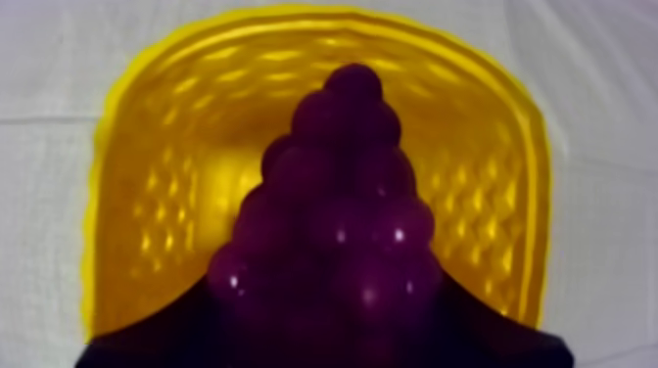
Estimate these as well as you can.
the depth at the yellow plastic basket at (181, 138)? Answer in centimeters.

18.0 centimeters

